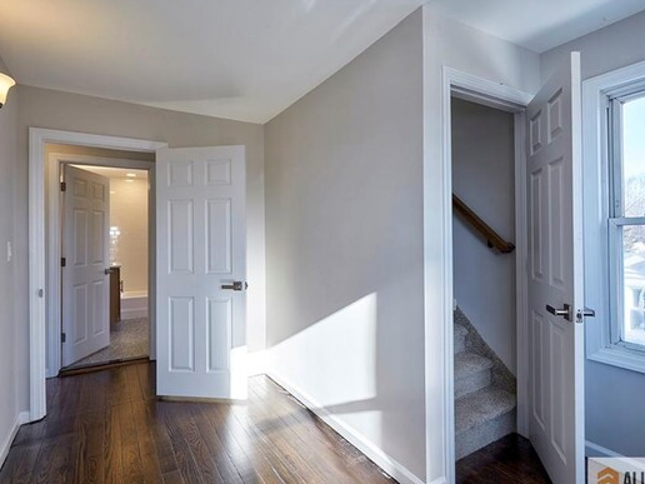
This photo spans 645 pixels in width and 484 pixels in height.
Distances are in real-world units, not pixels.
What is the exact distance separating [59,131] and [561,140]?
129 inches

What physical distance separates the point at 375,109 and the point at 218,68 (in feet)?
3.72

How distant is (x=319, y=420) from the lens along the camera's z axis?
8.28ft

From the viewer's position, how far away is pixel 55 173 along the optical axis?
3.57 meters

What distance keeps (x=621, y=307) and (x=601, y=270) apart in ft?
0.73

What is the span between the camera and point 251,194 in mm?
3532

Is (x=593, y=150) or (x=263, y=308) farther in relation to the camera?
(x=263, y=308)

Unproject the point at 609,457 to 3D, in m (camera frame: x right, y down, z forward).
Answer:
(1.55, 1.16, 1.84)

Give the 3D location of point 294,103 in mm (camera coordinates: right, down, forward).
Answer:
(-218, -1128, 3007)

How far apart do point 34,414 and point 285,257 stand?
81.3 inches

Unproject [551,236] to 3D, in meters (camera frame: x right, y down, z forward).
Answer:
(1.15, -0.03, 1.75)

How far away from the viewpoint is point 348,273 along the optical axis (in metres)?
2.29

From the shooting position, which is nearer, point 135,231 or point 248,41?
point 248,41

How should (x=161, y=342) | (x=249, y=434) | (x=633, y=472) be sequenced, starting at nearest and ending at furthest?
(x=633, y=472) < (x=249, y=434) < (x=161, y=342)

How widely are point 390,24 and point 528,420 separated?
2.42m

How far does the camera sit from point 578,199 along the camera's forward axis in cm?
150

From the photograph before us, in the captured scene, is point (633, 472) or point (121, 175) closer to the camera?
point (633, 472)

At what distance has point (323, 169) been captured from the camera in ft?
8.47

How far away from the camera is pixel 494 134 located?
8.03 ft

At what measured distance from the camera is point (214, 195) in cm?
301

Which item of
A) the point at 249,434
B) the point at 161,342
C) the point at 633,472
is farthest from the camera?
the point at 161,342

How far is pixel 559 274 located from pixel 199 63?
7.95ft

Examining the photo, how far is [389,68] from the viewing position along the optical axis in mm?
1954
